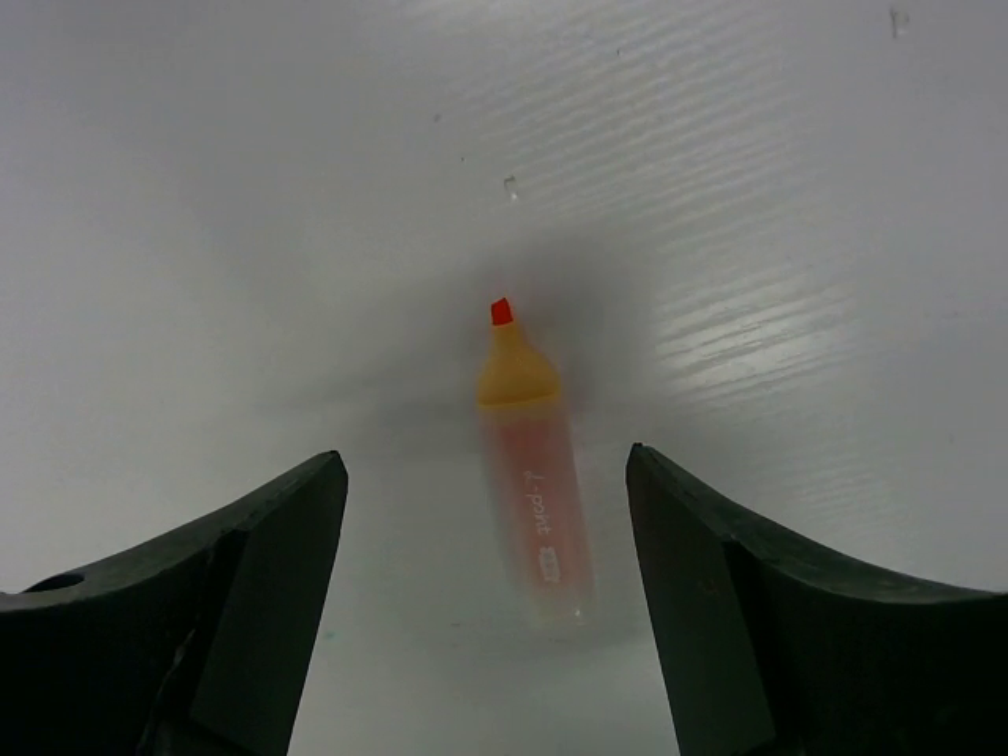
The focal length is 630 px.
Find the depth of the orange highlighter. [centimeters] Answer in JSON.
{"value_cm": 16.8}
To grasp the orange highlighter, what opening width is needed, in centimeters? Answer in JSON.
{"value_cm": 2.5}
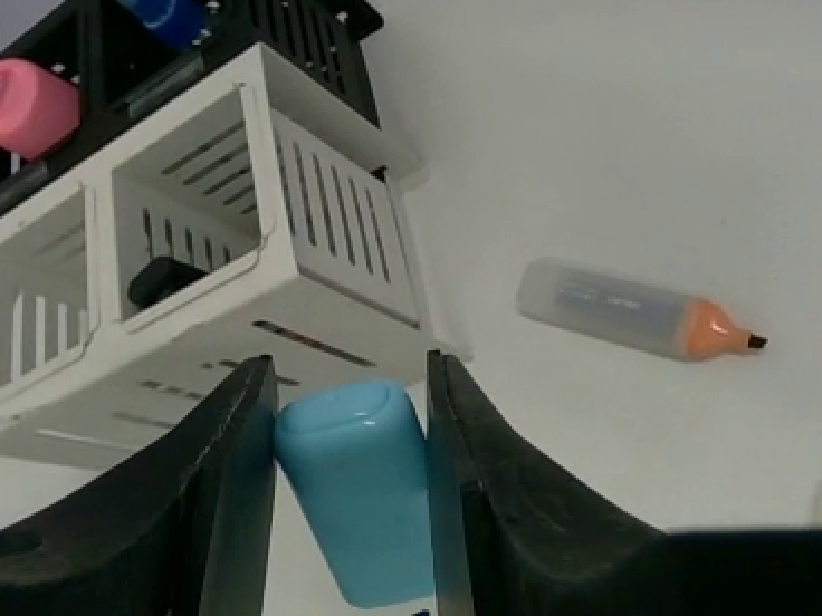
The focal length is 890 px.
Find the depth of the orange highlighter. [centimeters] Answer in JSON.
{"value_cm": 34.0}
